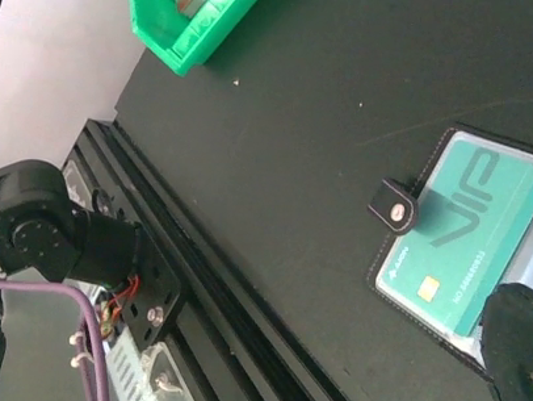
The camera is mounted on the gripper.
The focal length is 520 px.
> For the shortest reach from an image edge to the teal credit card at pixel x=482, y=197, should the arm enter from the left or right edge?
Right.
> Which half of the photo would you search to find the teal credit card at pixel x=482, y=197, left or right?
Right.
